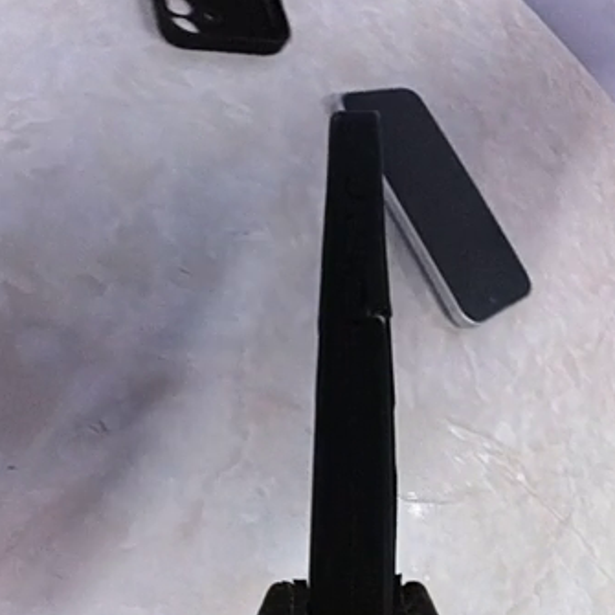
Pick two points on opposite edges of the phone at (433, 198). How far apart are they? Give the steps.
True span ≈ 14.5 cm
Endpoints: (372, 90), (496, 310)
Apparent span = √((496 − 372)² + (310 − 90)²) = 253 px
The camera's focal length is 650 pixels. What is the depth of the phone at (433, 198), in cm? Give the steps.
Depth = focal length × true span ÷ apparent span = 650 × 14.5 ÷ 253 = 37.3 cm
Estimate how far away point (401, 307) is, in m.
0.32
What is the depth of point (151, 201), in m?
0.27
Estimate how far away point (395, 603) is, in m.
0.08
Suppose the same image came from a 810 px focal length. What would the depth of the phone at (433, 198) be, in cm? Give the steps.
Depth = focal length × true span ÷ apparent span = 810 × 14.5 ÷ 253 = 46.4 cm
